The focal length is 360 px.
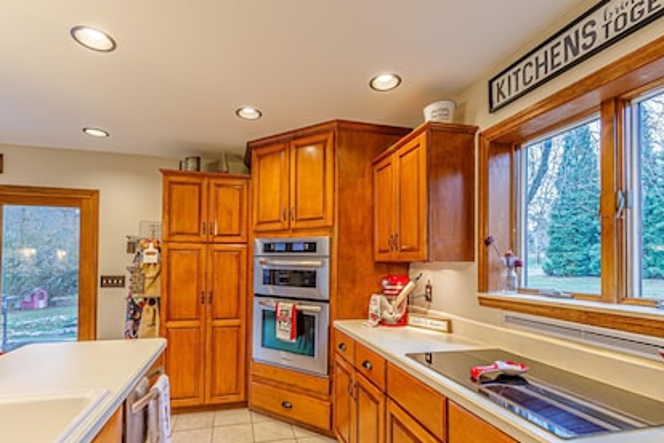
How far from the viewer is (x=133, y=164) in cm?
355

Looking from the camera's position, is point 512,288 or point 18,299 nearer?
point 512,288

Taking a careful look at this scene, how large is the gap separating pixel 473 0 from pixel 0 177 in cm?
395

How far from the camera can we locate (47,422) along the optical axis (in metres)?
0.95

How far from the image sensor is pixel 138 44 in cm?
177

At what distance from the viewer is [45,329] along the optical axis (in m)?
3.17

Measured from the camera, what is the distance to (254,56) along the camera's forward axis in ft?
6.23

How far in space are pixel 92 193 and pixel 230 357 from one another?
2088mm

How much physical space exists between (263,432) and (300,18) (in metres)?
2.64

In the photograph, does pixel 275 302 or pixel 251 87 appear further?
pixel 275 302

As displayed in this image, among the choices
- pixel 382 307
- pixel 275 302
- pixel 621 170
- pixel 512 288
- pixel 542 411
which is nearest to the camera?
pixel 542 411

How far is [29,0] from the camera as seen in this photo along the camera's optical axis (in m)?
1.45

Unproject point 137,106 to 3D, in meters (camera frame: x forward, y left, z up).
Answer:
(2.47, 1.35, 0.77)

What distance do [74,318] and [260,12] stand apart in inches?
129

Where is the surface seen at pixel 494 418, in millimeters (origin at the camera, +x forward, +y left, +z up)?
(993, -447, -552)

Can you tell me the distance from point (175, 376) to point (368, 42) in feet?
9.04

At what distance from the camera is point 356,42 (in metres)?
1.80

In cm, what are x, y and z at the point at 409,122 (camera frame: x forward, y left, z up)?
(277, -55, 70)

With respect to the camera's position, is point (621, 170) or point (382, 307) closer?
point (621, 170)

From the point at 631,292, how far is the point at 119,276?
377 centimetres

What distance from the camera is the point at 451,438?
1173 mm

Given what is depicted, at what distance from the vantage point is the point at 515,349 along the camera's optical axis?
169 centimetres

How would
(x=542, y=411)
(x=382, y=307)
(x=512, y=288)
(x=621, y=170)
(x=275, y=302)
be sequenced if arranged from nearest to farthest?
(x=542, y=411) < (x=621, y=170) < (x=512, y=288) < (x=382, y=307) < (x=275, y=302)
